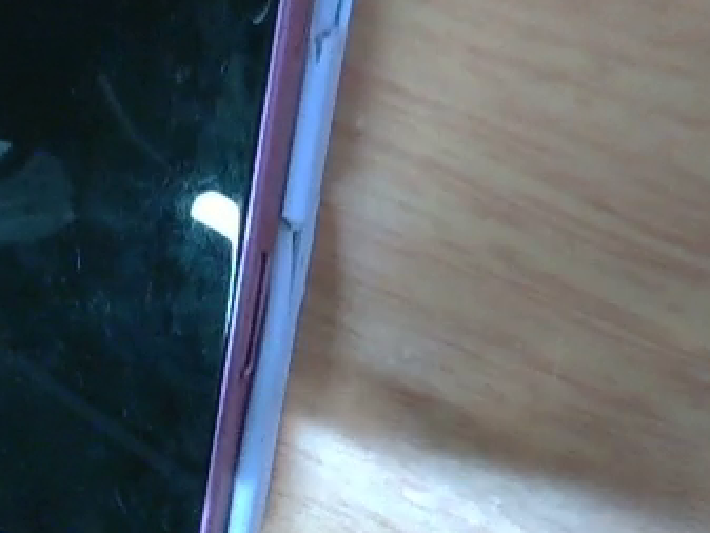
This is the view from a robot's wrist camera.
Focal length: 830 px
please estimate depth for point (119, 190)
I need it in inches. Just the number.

4.1

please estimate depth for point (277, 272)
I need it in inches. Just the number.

4.2

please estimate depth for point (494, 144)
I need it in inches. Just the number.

4.1

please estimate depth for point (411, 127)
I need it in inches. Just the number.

4.2

